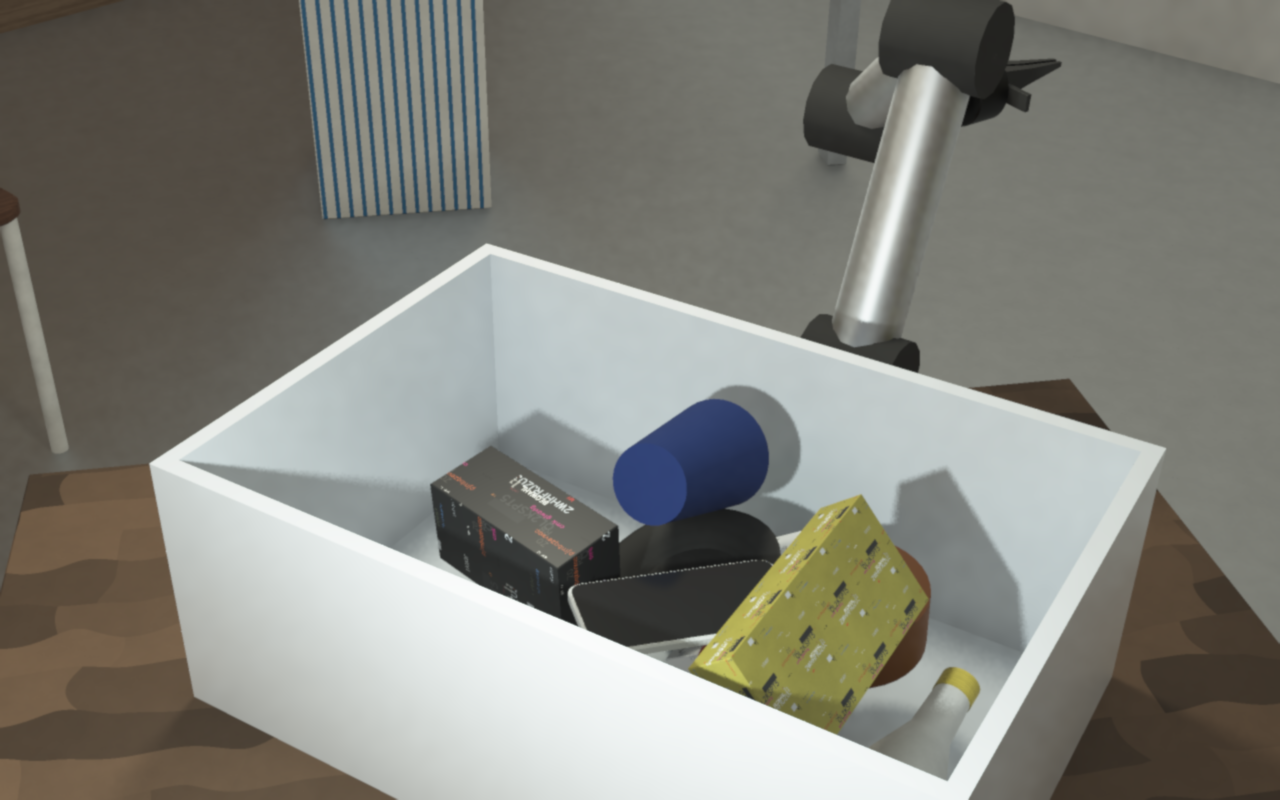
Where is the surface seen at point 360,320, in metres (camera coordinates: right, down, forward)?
(-0.543, -0.154, 3.013)

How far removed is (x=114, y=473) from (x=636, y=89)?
2.79m

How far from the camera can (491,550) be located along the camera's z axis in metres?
1.13

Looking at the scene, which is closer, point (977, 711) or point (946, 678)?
point (946, 678)

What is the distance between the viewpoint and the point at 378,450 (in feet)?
4.25

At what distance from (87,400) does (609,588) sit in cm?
195.6

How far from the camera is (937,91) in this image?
130.5 cm

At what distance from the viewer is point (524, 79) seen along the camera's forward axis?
4.10m

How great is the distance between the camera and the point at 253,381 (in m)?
2.82

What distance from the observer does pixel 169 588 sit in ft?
4.30

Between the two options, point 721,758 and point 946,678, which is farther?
point 946,678

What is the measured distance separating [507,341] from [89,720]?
0.47 meters

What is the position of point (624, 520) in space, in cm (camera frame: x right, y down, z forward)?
(-1.4, 10.8, 139.3)

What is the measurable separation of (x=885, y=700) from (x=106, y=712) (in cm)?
59.8

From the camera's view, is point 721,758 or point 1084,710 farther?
point 1084,710

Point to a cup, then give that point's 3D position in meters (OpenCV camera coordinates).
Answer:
[693, 464], at (0.038, 0.046, 1.109)

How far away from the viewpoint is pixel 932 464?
1212 mm

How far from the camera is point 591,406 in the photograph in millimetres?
1378
